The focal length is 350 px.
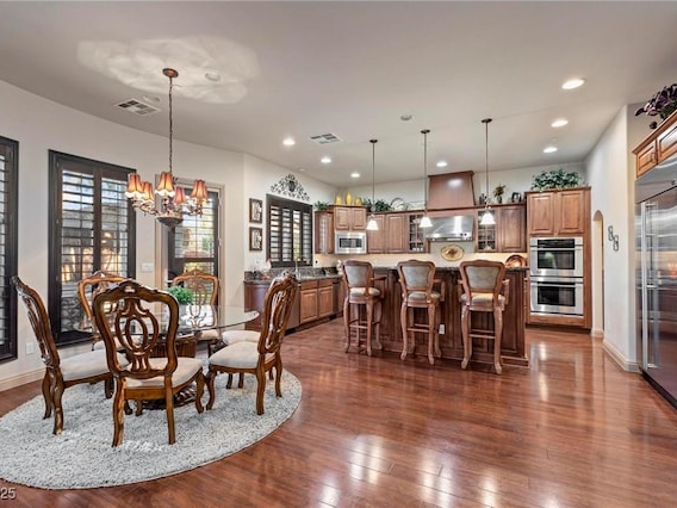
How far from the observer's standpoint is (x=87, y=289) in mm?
4139

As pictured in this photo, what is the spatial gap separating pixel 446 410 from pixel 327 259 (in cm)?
539

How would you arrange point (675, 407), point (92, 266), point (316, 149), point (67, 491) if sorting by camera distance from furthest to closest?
point (316, 149)
point (92, 266)
point (675, 407)
point (67, 491)

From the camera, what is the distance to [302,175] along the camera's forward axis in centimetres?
726

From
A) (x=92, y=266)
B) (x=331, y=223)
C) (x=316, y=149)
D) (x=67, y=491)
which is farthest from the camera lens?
(x=331, y=223)

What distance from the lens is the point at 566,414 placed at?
280 centimetres

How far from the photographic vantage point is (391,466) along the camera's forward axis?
209 centimetres

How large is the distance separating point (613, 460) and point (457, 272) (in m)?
2.43

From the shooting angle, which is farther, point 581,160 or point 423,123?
point 581,160

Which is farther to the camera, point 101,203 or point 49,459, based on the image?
point 101,203

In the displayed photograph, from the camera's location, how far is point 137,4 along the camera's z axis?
2273 millimetres

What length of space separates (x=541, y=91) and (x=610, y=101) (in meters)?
0.94

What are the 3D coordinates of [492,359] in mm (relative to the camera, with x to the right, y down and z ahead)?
(1817, 1245, 4134)

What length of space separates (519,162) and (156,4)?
617 cm

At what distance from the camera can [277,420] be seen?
264 cm

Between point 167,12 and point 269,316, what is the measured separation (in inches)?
89.8

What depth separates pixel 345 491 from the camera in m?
1.88

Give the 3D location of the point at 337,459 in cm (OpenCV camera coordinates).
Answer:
(-1, 128, 216)

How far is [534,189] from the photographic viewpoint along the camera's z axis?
20.9 ft

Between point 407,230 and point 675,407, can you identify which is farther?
point 407,230

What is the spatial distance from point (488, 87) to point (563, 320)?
429 centimetres

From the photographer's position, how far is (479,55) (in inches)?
115

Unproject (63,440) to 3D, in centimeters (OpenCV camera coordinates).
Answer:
(-186, 126, 230)
